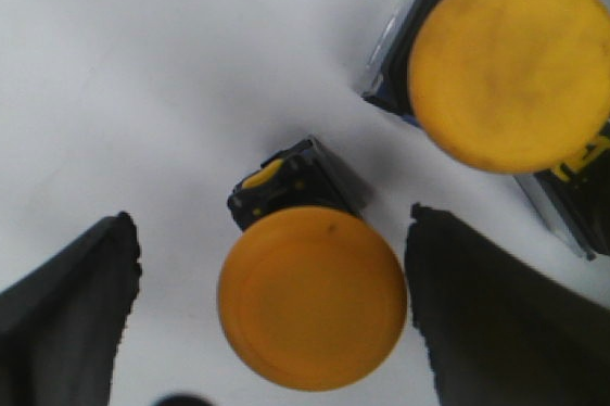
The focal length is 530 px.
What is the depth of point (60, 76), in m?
0.18
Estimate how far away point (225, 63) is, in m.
0.17
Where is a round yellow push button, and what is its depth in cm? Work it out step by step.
Pixel: (314, 291)
Edges: (218, 299), (406, 299)
Size in the image = 406 - 218 = 188 px
Actual size ≈ 3.8 cm
Depth = focal length × actual size / size in the image = 530 × 3.8 / 188 = 10.7 cm
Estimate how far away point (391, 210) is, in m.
0.18
